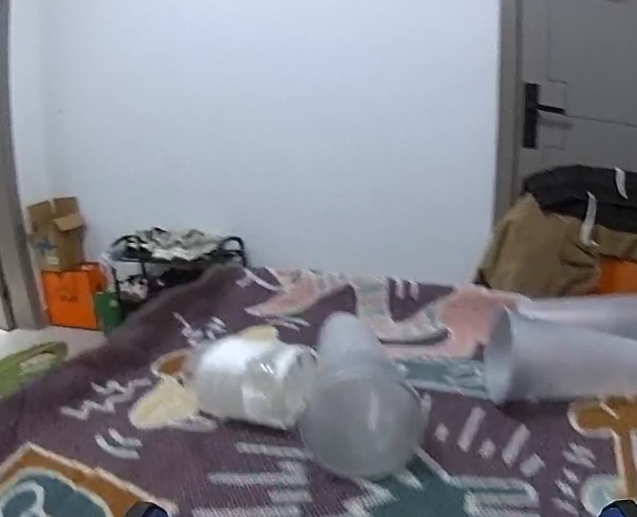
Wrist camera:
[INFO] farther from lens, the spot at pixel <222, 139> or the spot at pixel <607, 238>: the spot at pixel <222, 139>
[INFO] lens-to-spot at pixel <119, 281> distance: 2.3 metres
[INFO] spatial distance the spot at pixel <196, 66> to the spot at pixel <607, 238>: 1.7 metres
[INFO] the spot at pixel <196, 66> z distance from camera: 2.0 metres
